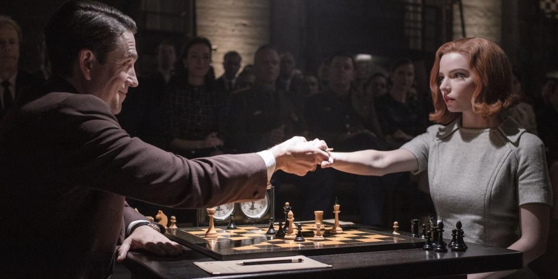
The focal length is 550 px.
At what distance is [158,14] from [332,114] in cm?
192

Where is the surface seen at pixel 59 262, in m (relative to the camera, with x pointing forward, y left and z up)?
(1.65, 0.66, -0.37)

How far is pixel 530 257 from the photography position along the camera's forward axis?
229 cm

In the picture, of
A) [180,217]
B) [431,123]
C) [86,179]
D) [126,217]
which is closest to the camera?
[86,179]

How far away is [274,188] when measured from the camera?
268 cm

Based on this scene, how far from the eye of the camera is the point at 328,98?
215 inches

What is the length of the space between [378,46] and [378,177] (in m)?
1.60

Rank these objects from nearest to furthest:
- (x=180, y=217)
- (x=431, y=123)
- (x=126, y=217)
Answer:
(x=126, y=217)
(x=180, y=217)
(x=431, y=123)

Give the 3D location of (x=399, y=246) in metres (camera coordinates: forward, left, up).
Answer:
(2.04, -0.45, -0.40)

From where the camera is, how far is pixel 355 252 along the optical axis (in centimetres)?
195

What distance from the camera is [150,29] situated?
4910 mm

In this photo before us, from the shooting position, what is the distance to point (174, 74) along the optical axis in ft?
15.9

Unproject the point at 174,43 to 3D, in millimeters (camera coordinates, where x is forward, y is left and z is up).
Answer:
(4973, 953, 871)

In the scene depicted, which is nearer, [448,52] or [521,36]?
[448,52]

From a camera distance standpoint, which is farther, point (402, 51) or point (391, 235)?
point (402, 51)

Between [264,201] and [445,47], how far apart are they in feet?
3.79

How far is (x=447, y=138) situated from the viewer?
2684 mm

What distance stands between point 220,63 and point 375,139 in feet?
5.71

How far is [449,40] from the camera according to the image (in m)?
6.55

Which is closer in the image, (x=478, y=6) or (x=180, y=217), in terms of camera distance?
(x=180, y=217)

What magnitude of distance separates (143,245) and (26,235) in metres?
0.43

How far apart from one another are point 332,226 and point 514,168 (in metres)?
0.83

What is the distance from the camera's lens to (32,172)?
165cm
